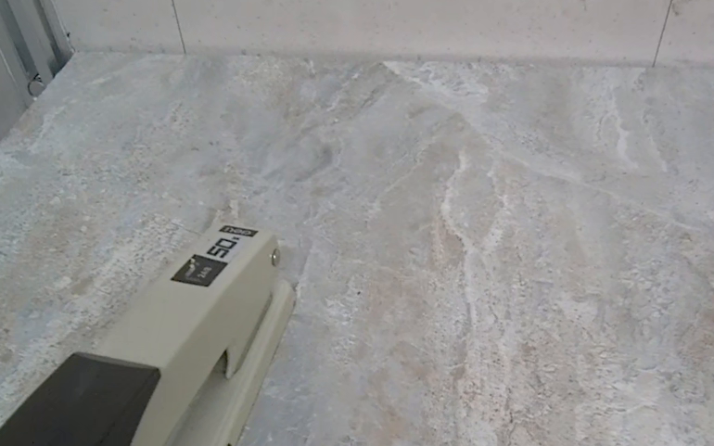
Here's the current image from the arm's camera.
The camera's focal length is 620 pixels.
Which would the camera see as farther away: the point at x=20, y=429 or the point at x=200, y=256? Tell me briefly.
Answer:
Farther: the point at x=200, y=256
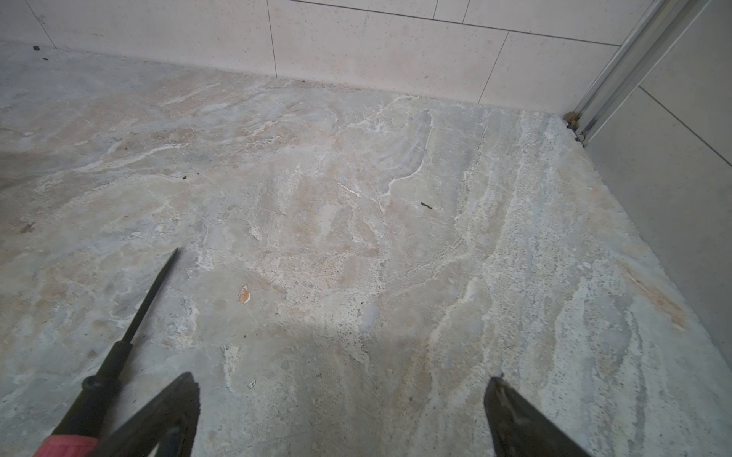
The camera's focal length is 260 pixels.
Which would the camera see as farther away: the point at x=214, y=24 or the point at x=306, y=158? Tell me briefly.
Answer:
Farther: the point at x=214, y=24
